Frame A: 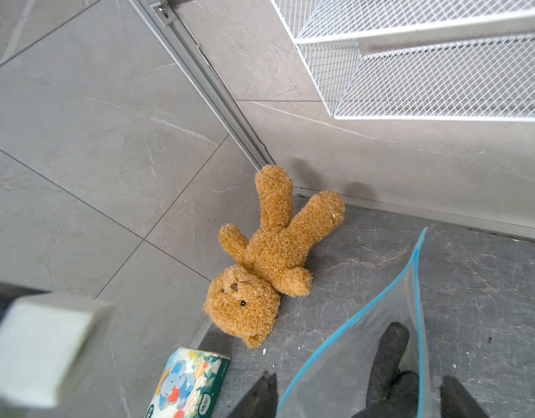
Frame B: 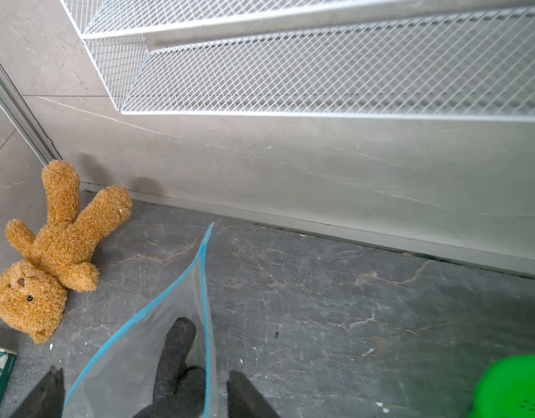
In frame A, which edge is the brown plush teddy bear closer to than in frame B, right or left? right
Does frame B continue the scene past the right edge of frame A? yes
